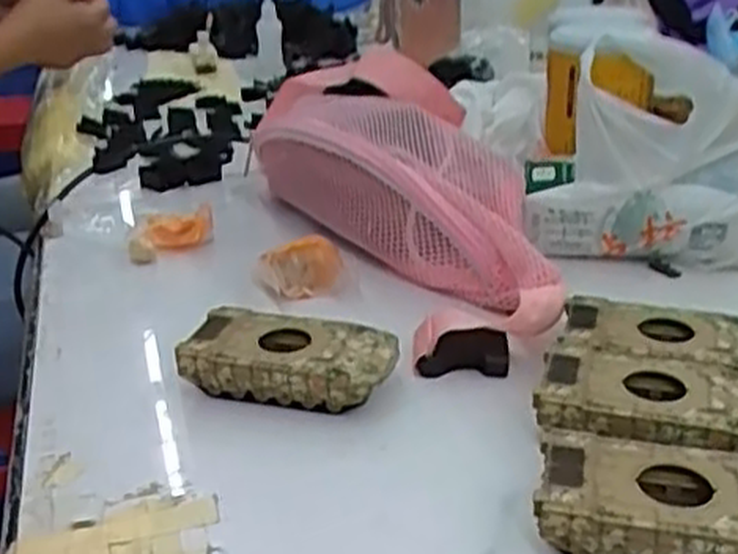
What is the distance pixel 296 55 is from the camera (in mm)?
1071

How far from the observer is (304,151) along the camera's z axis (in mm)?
567

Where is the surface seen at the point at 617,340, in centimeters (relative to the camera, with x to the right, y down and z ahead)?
(11.2, 2.9, 41.1)

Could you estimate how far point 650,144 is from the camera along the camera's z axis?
1.685ft

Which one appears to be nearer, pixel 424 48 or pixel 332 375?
pixel 332 375

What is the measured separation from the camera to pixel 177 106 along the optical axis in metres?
0.865

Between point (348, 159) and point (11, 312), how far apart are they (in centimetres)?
46.4

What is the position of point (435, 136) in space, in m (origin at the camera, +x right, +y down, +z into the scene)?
(0.042, -0.090, 0.582)

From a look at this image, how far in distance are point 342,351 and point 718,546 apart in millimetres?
177

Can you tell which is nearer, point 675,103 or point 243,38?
point 675,103

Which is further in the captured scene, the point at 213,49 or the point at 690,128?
the point at 213,49

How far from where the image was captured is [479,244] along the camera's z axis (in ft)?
1.607

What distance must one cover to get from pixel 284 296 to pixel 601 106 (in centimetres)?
20.8

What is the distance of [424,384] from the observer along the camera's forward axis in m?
0.433

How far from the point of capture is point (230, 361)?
0.408m

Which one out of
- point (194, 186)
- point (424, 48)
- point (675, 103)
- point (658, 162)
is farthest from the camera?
point (424, 48)

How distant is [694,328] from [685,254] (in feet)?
0.406

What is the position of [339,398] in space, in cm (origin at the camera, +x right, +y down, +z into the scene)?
(-1.3, 5.4, 40.0)

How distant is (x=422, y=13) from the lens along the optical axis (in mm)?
1028

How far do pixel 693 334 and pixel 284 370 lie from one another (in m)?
0.187

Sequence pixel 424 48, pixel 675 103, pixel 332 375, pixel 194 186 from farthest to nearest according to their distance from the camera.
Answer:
pixel 424 48
pixel 194 186
pixel 675 103
pixel 332 375

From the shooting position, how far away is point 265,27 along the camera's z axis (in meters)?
1.038

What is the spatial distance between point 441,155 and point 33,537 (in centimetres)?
33.2
